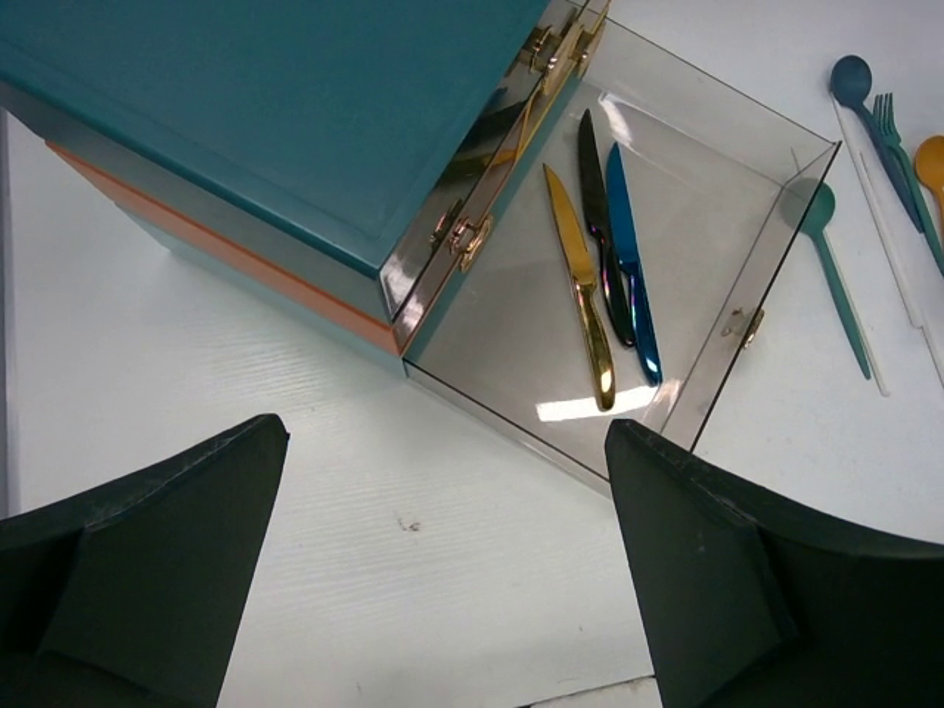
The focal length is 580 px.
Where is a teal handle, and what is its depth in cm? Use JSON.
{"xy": [841, 298], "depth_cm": 48.2}
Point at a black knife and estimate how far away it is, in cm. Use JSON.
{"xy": [592, 176], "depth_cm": 49.4}
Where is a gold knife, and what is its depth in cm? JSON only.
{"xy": [565, 217], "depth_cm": 48.4}
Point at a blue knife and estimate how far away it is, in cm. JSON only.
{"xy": [617, 192], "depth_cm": 49.2}
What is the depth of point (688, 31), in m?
0.540
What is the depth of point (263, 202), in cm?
23.0
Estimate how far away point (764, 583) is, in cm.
7.3
